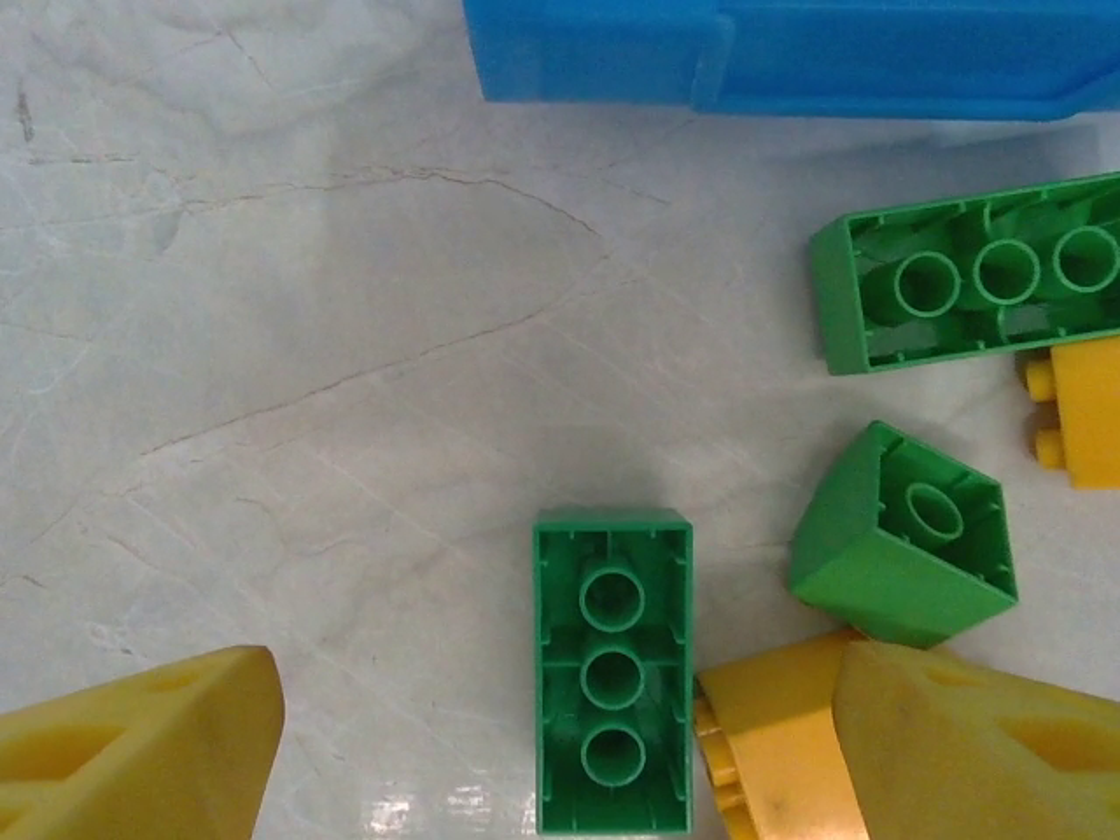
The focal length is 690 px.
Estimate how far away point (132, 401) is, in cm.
15.9
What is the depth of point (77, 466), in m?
0.160
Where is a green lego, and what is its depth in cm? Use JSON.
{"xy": [900, 541], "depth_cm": 12.7}
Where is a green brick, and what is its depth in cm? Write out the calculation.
Location: (998, 272)
Edge pixels: (961, 198), (985, 352)
Size in pixels = √((985 − 961)² + (352 − 198)²) = 156 px
True size ≈ 3.2 cm
Depth = focal length × true size ÷ size in pixels = 690 × 3.2 ÷ 156 = 14.2 cm
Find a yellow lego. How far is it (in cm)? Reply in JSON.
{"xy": [763, 707], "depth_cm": 13.6}
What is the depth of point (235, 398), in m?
0.159
